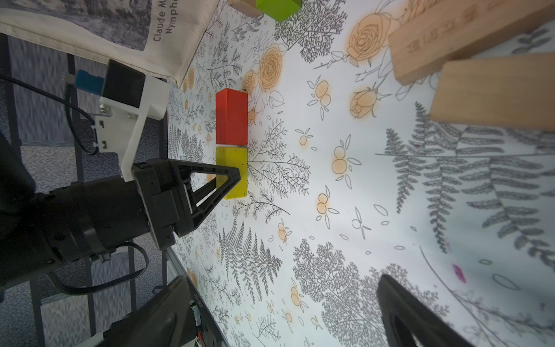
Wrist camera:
| the red block near 232,100 fingertip range | 19.6 centimetres |
| fingertip-to-green block near 276,11 distance | 20.8 centimetres |
| the yellow block near 230,156 left or right of hand | left |
| viewer distance to the yellow block near 230,156 | 23.2 centimetres |
